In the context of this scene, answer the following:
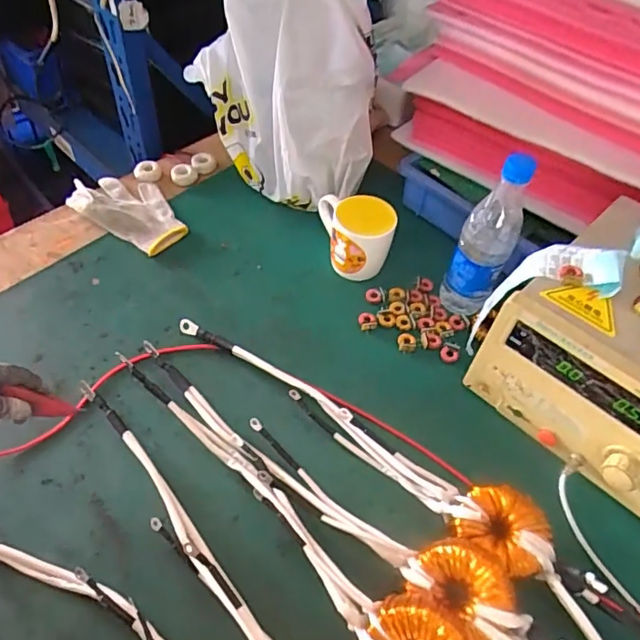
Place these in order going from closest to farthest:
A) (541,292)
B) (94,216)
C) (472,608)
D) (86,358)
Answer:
(472,608)
(541,292)
(86,358)
(94,216)

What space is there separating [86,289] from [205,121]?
0.484m

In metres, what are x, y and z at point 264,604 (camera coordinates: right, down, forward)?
(-0.056, 0.282, 0.521)

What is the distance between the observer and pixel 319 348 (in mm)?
721

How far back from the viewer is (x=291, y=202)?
85.4cm

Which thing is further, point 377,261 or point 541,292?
point 377,261

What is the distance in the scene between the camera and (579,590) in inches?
21.11

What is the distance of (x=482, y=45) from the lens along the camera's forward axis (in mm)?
804

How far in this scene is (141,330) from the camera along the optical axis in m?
0.722

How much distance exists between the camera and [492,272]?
27.80 inches

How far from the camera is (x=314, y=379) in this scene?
0.718 meters

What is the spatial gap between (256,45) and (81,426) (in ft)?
1.725

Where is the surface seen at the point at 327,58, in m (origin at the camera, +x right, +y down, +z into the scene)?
(0.007, -0.337, 0.717)

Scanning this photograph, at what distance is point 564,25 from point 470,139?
0.170 m

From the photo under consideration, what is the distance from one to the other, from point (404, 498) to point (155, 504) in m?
0.269

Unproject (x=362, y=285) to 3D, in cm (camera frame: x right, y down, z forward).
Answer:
(6.0, -4.9, 79.1)

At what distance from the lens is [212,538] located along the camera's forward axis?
55.3cm

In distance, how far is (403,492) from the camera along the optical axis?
0.594 meters

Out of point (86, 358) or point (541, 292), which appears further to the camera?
point (86, 358)

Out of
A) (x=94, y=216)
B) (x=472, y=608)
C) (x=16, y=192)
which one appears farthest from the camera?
(x=16, y=192)

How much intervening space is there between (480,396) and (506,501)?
15.1 centimetres

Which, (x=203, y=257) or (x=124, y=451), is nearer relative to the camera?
(x=124, y=451)

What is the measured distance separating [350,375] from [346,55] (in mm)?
417
